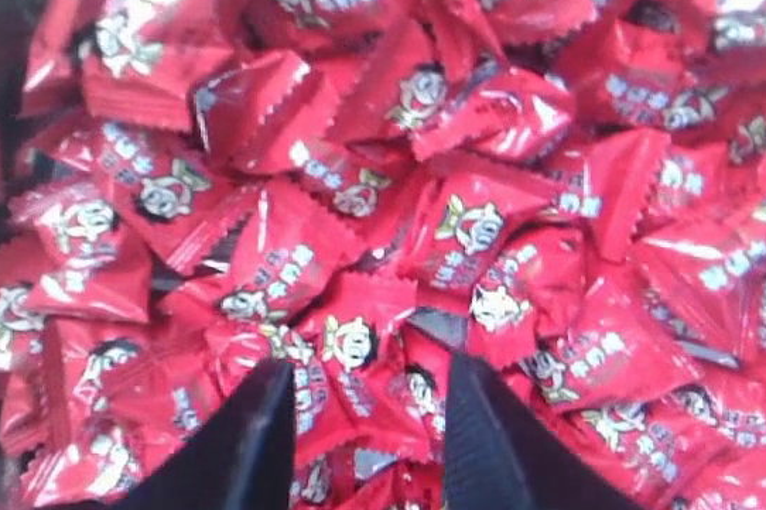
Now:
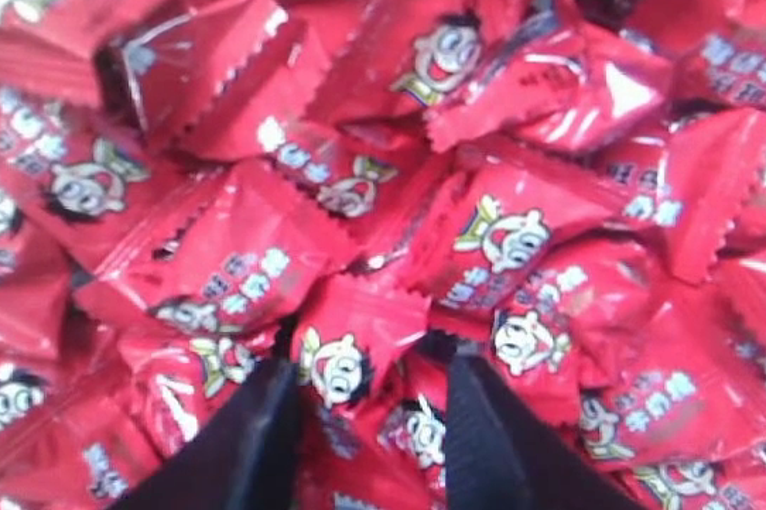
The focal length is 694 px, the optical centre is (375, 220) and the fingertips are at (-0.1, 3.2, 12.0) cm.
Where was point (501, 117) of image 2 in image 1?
[463, 136]
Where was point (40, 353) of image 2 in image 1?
[136, 318]
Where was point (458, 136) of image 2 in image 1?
[433, 150]
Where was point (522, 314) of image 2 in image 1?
[494, 289]
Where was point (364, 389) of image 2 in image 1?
[373, 355]
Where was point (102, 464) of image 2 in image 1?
[184, 403]
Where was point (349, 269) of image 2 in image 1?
[358, 263]
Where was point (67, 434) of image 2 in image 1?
[163, 376]
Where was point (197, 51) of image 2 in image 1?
[246, 94]
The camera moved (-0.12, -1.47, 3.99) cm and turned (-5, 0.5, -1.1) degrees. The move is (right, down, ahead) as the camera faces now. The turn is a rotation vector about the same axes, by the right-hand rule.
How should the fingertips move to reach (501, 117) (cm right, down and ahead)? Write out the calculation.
Same point in image 1: (463, 136)
Lens distortion: small
With the camera's turn undone = (463, 136) rotated by (5, -0.5, 1.1) degrees = (460, 76)
Parallax in x = 460 - 501 = -41 px
Pixels from centre = 460 - 375 = 85 px
Depth = (focal length · move right - pixels from centre · move ahead) / parallax = (694 · (-0.12) - 85 · 3.99) / (-41) = (-83.28 - 339.15) / (-41) = -422.43 / (-41) = 10.3 cm
Right of the camera = (x - centre x) · depth / focal length = (501 - 375) · 10.3 / 694 = 1.9 cm
Down from the camera = (y - centre y) · depth / focal length = (117 - 220) · 10.3 / 694 = -1.5 cm
Offset = (right, down, depth) - fingertips = (1.9, -1.5, 10.3) - (-0.1, 3.2, 12.0) = (2.0, -4.7, -1.7) cm
Between the fingers? no
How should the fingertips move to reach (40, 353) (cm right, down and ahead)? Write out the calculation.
Same point in image 1: (136, 318)
Lens distortion: small
With the camera's turn undone = (136, 318) rotated by (5, -0.5, 1.1) degrees = (130, 252)
Parallax in y = 252 - 353 = -101 px
Pixels from centre = 252 - 220 = 32 px
Depth = (focal length · move down - pixels from centre · move ahead) / parallax = (694 · (-1.47) - 32 · 3.99) / (-101) = (-1020.18 - 127.68) / (-101) = -1147.86 / (-101) = 11.4 cm
Right of the camera = (x - centre x) · depth / focal length = (40 - 375) · 11.4 / 694 = -5.5 cm
Down from the camera = (y - centre y) · depth / focal length = (353 - 220) · 11.4 / 694 = 2.2 cm
Offset = (right, down, depth) - fingertips = (-5.5, 2.2, 11.4) - (-0.1, 3.2, 12.0) = (-5.4, -1.0, -0.6) cm
Between the fingers? no
